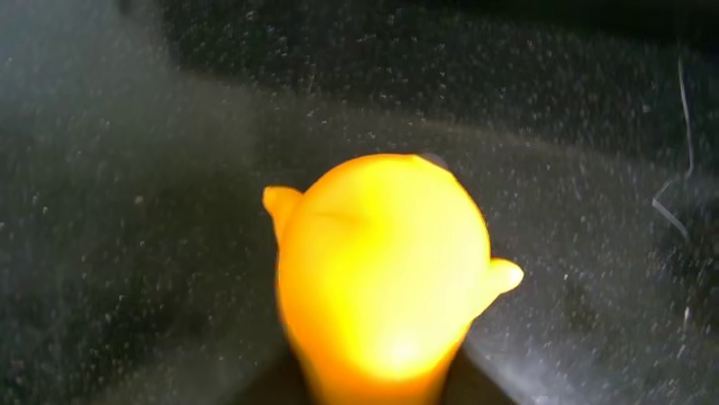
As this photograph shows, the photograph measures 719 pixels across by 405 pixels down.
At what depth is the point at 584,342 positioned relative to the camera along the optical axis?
182mm

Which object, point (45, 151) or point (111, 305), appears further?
point (45, 151)

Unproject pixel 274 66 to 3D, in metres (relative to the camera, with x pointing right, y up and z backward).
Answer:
(-0.050, 0.088, -0.236)

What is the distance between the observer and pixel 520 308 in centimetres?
18.7

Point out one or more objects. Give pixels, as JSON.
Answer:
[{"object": "orange toy", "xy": [382, 282]}]

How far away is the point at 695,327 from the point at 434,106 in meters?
0.18

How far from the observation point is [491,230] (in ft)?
0.66

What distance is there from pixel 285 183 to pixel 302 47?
3.78 inches

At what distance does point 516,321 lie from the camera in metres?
0.19

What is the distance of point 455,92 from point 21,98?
0.28 m

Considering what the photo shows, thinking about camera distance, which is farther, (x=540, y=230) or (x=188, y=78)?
(x=188, y=78)

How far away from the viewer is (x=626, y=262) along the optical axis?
0.19 meters

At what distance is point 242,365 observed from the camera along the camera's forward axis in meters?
0.18

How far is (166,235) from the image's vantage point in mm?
204

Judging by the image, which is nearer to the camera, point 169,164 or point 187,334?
point 187,334

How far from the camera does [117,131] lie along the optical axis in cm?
22.6

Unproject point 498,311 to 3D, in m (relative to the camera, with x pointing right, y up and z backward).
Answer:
(0.076, -0.056, -0.188)

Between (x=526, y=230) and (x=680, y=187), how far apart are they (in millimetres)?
93
